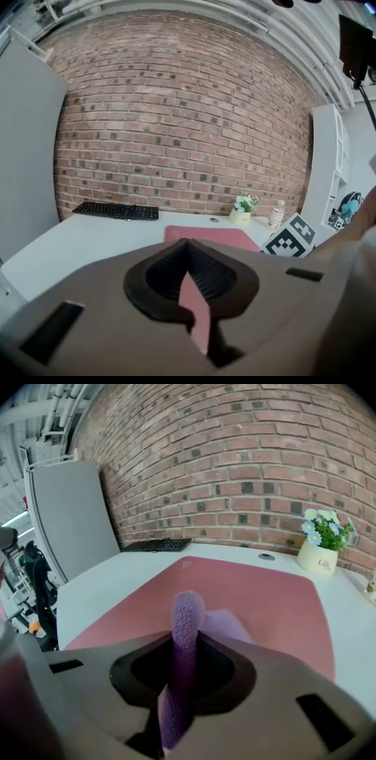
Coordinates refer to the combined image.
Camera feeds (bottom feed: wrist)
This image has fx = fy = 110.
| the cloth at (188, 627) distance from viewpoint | 9.1 cm. |
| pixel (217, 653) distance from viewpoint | 6.6 cm. |
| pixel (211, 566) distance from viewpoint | 31.4 cm. |
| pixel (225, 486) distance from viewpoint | 35.3 cm. |
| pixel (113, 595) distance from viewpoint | 25.5 cm. |
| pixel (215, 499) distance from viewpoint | 40.0 cm. |
